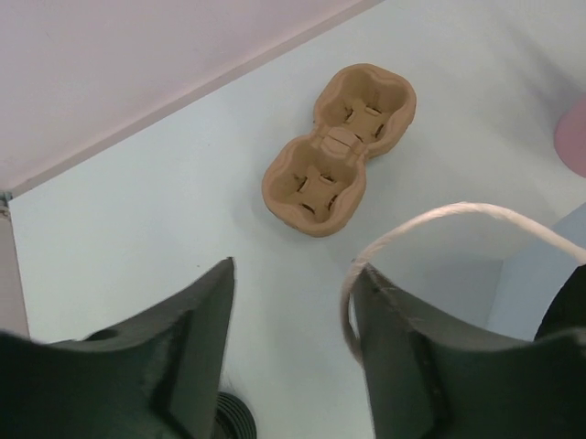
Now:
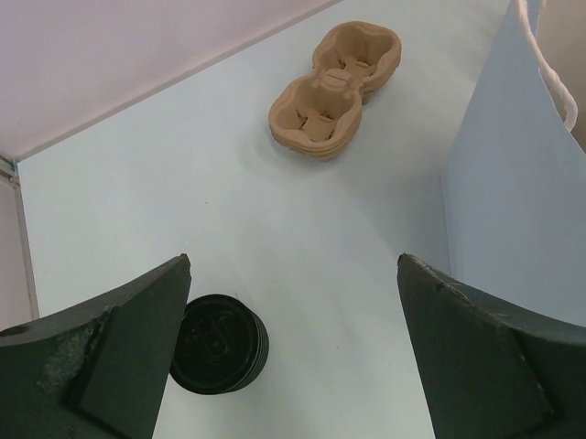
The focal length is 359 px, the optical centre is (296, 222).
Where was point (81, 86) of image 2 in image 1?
[66, 122]
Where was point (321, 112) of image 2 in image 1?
[322, 173]
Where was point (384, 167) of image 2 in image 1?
[387, 240]
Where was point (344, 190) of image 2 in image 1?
[342, 265]
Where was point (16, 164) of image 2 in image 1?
[9, 201]
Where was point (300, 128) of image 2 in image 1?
[298, 192]
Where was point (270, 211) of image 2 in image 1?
[263, 282]
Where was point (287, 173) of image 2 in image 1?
[282, 238]
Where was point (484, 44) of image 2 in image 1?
[517, 86]
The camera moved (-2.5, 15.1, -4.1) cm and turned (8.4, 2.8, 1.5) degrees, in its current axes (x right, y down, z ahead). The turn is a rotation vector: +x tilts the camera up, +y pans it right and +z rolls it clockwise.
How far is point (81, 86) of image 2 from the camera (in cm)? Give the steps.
Same point in image 1: (66, 122)
Lens distortion: small
With the camera's turn undone = (66, 122) rotated by (-8.4, -2.8, -1.5) degrees = (46, 181)
Disparity in y = 181 - 86 = 95 px
Pixels from centre = 181 - 222 = -41 px
Depth = (focal length × move down - pixels from centre × move ahead) / disparity = (359 × 15.1 - (-41) × (-4.1)) / 95 = (5420.9 - 168.1) / 95 = 5252.8 / 95 = 55.3 cm
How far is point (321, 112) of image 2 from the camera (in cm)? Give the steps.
Same point in image 1: (322, 173)
Lens distortion: small
With the camera's turn undone = (322, 173) rotated by (-8.4, -2.8, -1.5) degrees = (304, 226)
Disparity in y = 226 - 112 = 114 px
Pixels from centre = 226 - 222 = 4 px
Depth = (focal length × move down - pixels from centre × move ahead) / disparity = (359 × 15.1 - 4 × (-4.1)) / 114 = (5420.9 - (-16.4)) / 114 = 5437.3 / 114 = 47.7 cm
